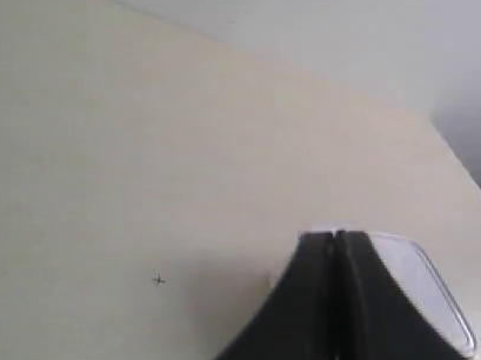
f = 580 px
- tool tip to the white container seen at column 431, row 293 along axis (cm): 32.9
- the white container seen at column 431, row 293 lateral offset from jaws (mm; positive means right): +90
